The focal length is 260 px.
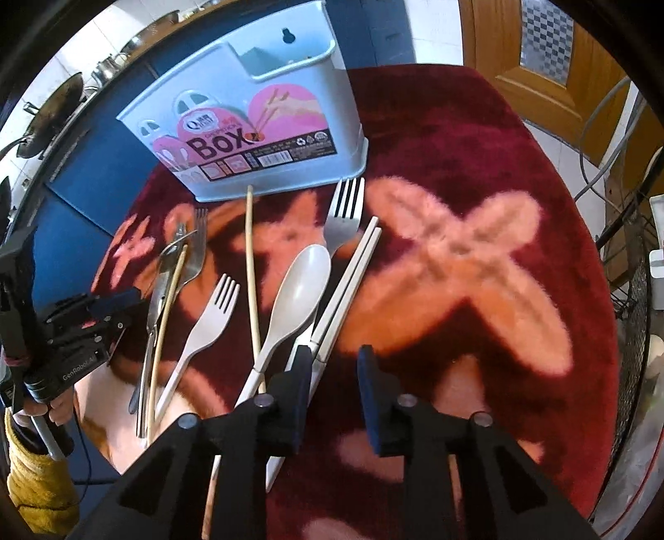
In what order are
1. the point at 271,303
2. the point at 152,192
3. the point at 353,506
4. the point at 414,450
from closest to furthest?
the point at 414,450 → the point at 353,506 → the point at 271,303 → the point at 152,192

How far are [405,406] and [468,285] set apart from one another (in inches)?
3.41

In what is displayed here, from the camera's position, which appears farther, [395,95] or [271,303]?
[395,95]

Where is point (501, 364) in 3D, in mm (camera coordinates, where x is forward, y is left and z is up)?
(107, -88, -39)

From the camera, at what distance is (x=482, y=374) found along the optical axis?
10.9 centimetres

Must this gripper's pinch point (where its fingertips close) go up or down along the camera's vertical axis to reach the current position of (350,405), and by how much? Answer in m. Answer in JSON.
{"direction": "down", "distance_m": 0.024}

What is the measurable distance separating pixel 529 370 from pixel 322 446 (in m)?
0.119

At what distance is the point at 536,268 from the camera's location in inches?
4.85

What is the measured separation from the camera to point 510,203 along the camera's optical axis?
0.488ft

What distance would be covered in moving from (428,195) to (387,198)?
0.031 m

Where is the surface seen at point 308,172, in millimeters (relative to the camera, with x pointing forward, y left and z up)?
(189, 19, 94)

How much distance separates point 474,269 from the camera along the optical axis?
13.4cm

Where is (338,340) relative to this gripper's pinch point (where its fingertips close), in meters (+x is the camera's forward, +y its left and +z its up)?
(0.009, -0.002, 0.008)

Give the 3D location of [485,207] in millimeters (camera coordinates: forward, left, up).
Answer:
(153, -110, 59)

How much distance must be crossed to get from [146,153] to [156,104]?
1.765 feet

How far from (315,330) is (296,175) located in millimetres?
129

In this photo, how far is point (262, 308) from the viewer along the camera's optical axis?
6.26 inches

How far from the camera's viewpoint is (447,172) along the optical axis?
0.566ft

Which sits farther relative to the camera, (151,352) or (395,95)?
(395,95)

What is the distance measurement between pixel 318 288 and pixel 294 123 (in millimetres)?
113

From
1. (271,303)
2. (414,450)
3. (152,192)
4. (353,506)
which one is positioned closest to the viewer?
(414,450)

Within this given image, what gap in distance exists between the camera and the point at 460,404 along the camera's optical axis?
0.107 metres

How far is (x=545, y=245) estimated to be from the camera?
0.423 feet

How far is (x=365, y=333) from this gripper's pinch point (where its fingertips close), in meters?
0.022

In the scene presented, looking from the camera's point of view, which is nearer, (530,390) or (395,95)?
(530,390)

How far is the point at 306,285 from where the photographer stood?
0.146 m

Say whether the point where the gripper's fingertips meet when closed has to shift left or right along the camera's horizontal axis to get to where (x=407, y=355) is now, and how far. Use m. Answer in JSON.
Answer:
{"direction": "right", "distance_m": 0.037}
